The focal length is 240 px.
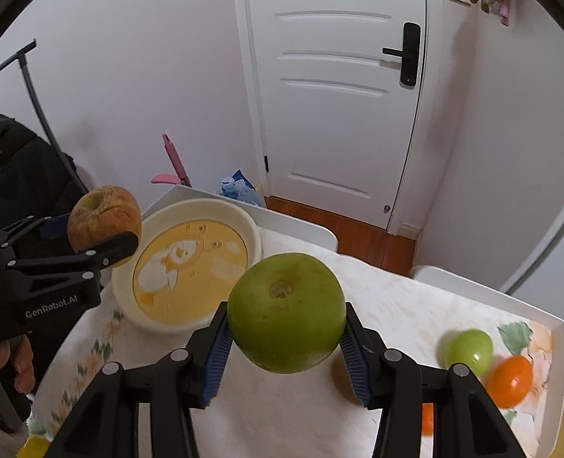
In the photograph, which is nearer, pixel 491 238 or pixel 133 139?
pixel 491 238

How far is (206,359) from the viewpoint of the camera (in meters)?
0.067

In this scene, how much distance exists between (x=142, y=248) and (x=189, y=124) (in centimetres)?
73.6

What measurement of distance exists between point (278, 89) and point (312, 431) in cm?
121.4

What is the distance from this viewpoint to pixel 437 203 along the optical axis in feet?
3.092

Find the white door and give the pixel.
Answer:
(335, 97)

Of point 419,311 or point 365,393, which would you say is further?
point 419,311

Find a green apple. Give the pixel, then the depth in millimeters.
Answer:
(285, 313), 76 millimeters

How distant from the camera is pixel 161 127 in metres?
0.749

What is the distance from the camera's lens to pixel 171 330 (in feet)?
0.664

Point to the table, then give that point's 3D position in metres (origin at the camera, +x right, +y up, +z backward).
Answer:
(402, 306), at (0.134, -0.084, -0.236)

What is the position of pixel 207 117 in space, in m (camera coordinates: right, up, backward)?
(-0.320, 0.487, -0.933)

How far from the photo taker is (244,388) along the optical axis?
0.190 meters

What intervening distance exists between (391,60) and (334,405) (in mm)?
1043

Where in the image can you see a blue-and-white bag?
(240, 189)

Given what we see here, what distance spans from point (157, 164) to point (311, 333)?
0.909m

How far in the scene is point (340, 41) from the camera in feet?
2.429

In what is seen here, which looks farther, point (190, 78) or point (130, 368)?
point (190, 78)

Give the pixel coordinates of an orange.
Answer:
(510,380)

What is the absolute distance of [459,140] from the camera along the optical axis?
27.92 inches

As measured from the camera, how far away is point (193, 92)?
2.654 feet

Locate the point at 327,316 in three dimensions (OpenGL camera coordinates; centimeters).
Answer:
(1.6, -3.0, -7.9)
